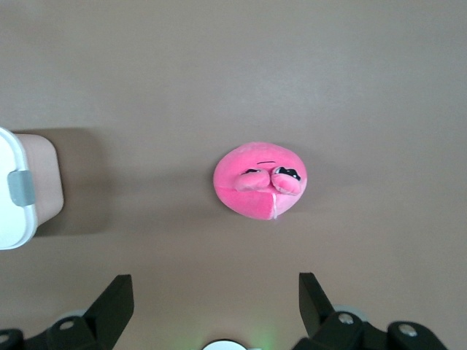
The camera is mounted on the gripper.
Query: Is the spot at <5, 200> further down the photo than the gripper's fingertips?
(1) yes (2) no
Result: 2
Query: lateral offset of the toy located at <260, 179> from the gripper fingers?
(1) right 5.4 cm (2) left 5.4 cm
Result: 1
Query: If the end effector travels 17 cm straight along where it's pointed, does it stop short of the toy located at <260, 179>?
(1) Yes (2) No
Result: 1
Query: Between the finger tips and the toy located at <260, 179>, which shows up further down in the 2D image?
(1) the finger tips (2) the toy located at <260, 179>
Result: 1
